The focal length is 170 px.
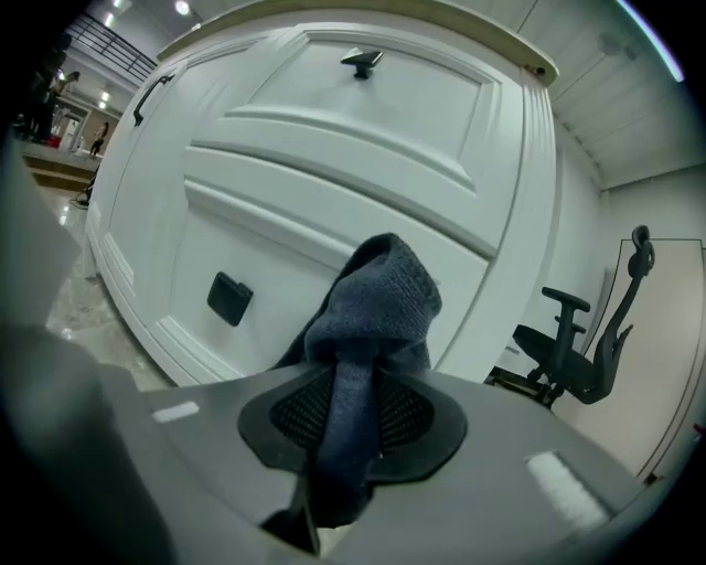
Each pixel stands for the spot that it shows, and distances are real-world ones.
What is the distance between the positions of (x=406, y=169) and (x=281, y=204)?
7.9cm

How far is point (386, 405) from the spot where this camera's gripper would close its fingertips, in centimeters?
4.1

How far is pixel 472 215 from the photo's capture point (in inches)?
3.52

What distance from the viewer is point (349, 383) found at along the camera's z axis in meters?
0.09

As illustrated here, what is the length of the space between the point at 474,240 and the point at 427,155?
63 millimetres

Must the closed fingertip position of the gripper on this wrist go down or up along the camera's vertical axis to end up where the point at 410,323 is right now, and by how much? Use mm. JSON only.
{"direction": "up", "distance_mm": 27}

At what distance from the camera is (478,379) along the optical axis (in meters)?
0.10

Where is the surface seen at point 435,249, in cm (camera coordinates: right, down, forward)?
(4.6, -1.6, 9.2)

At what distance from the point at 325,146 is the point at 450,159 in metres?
0.08

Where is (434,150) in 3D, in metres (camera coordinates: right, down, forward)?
(0.051, -0.085, 0.089)

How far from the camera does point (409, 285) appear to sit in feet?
0.29

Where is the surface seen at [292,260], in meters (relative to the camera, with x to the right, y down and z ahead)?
(-0.039, -0.010, 0.096)

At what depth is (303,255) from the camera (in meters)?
0.10

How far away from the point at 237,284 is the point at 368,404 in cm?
11.3

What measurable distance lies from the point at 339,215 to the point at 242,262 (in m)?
0.07

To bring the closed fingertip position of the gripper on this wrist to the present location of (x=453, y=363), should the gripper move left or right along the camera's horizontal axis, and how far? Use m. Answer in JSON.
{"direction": "right", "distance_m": 0.074}

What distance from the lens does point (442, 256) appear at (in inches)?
3.64

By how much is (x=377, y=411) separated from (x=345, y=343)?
4.9 cm

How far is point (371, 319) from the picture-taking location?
0.09 meters

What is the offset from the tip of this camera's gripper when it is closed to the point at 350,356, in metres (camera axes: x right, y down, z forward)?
(0.003, -0.006, -0.013)

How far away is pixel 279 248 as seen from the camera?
96mm

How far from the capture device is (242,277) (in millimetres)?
98

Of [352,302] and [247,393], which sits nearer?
[247,393]

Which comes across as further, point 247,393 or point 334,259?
point 334,259

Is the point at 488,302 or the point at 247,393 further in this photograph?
the point at 488,302
